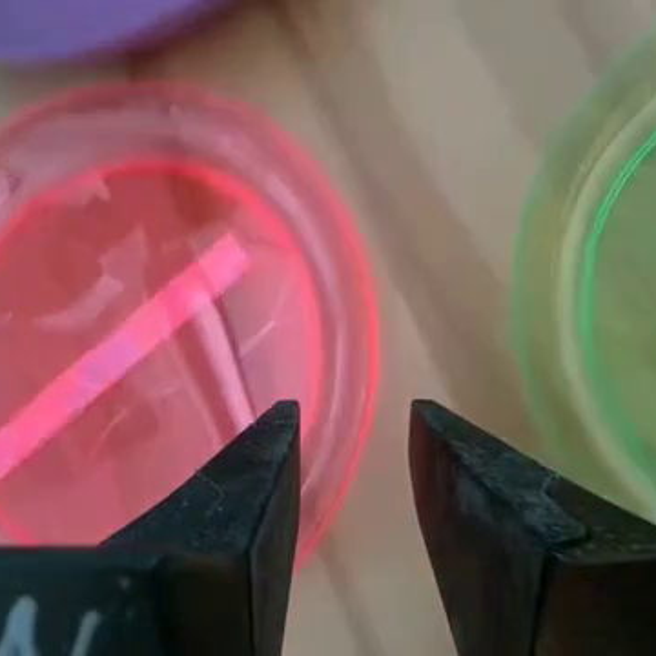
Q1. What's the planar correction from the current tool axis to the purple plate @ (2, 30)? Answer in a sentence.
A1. The alignment correction needed for the purple plate @ (2, 30) in the gripper's own frame is 10.9 cm to the left and 8.3 cm up.

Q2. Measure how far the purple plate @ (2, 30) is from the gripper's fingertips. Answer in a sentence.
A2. From the fingertips, the distance to the purple plate comes to 17.9 cm.

